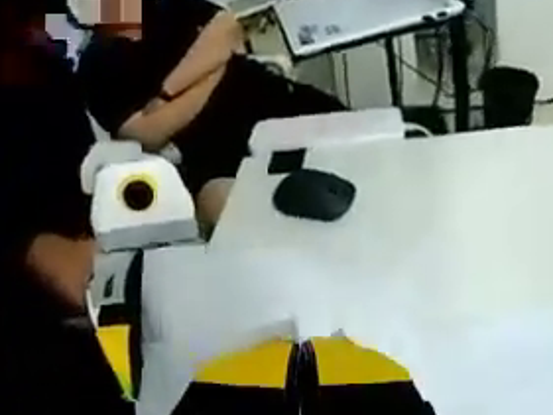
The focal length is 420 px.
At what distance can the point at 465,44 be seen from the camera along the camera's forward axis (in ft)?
2.266

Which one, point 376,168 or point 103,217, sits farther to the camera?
point 376,168

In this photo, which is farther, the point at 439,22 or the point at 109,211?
the point at 439,22

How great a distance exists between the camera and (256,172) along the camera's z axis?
0.572 m

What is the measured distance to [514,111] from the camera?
4.875 feet

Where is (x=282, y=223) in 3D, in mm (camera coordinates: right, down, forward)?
(7, 18, 478)

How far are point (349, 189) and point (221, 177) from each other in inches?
25.41

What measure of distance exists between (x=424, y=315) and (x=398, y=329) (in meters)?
0.026

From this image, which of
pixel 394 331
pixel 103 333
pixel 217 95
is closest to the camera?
pixel 103 333

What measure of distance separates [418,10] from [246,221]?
38.0 cm

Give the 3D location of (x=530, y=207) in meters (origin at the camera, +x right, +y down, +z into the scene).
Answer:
(0.271, 0.008, 0.386)

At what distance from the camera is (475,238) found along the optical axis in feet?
1.255

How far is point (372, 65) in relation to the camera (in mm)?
1731

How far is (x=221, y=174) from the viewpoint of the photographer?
109.3 cm

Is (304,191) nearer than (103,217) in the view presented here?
No

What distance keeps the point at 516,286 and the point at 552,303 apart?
3.9 cm

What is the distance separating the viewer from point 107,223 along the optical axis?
0.907 ft

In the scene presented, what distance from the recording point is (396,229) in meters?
0.424

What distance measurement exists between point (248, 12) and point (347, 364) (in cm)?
263.7

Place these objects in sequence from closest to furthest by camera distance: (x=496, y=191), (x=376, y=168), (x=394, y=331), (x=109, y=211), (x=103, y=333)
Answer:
(x=103, y=333) → (x=109, y=211) → (x=394, y=331) → (x=496, y=191) → (x=376, y=168)

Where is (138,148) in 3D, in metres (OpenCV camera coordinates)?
(-0.112, -0.046, 0.322)

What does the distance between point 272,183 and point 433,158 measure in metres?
0.211

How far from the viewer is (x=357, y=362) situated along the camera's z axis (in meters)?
0.096
